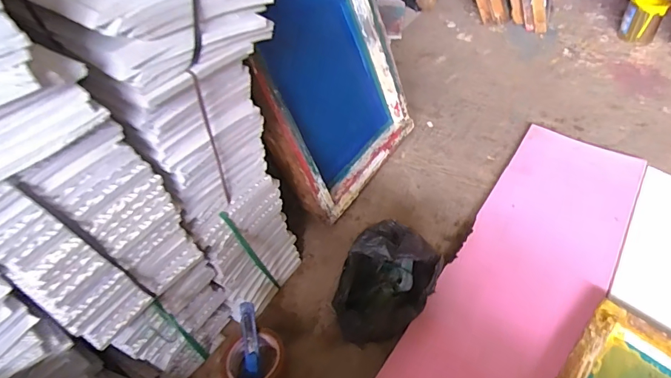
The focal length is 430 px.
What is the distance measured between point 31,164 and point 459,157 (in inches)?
31.51

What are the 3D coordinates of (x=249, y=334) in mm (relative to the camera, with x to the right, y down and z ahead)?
(-132, 228, 712)

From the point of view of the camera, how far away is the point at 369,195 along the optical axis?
927 mm

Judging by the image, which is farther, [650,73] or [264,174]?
[650,73]

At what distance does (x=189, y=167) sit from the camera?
561 millimetres

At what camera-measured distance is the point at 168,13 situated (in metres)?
0.45

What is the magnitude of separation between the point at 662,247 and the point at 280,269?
0.73m

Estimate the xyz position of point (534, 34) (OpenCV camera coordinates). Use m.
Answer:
(0.627, -0.486, 1.247)

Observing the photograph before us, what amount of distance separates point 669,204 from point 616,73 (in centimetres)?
48.4

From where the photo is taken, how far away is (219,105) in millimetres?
563

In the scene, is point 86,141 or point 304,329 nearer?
point 86,141

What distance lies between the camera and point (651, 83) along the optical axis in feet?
3.49

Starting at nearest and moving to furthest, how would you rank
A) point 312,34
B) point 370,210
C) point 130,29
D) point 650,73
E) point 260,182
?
point 130,29 → point 260,182 → point 312,34 → point 370,210 → point 650,73

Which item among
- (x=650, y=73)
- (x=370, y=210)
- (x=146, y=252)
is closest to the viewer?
(x=146, y=252)

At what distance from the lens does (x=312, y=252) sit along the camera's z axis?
864 millimetres

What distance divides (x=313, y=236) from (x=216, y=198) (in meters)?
0.29

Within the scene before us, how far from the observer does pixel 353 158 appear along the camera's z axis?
0.96 metres

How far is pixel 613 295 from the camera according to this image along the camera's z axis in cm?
71.0

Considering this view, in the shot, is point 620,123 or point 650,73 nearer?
point 620,123

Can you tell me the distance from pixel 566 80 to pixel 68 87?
1130 mm

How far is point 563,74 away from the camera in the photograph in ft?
3.64

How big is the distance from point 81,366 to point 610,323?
30.64 inches

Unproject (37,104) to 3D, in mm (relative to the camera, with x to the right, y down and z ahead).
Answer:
(-250, -73, 393)
